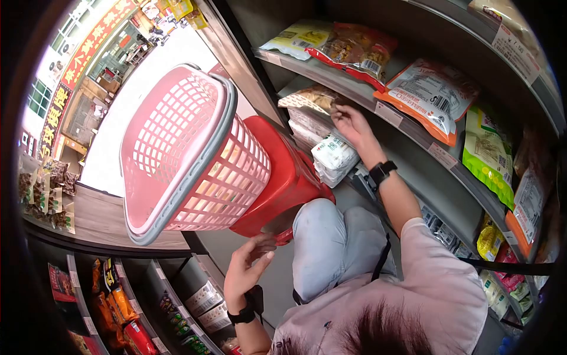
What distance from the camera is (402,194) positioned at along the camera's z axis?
0.310m

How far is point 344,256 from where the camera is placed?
0.503 m

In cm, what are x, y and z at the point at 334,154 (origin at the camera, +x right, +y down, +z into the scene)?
(12.2, -6.0, 54.2)

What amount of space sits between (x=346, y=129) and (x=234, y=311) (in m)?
0.439

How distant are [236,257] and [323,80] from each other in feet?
1.237

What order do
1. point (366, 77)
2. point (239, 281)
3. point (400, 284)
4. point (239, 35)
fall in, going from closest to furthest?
point (400, 284), point (239, 281), point (366, 77), point (239, 35)

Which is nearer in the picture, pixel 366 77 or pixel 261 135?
pixel 366 77

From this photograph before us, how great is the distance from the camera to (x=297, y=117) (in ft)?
2.251

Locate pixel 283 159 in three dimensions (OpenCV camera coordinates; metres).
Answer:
(-0.029, -0.037, 0.456)

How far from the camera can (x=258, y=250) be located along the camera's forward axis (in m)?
0.330

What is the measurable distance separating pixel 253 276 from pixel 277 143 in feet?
1.075

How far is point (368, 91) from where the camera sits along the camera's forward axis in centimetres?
30.1

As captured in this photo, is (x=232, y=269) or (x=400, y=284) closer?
(x=400, y=284)

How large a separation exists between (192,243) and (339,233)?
84.9cm

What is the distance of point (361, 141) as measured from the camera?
36.3 centimetres

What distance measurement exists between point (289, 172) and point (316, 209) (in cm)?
15.4

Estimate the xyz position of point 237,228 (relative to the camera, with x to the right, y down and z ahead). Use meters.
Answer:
(-0.161, 0.155, 0.483)

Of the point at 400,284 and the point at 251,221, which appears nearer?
the point at 400,284

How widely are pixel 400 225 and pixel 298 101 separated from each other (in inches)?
14.18

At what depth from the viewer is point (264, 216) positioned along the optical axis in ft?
1.603

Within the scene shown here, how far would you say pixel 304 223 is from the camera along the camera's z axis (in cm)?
50.7

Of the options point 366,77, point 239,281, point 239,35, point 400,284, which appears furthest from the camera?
point 239,35

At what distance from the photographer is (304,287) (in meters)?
0.452
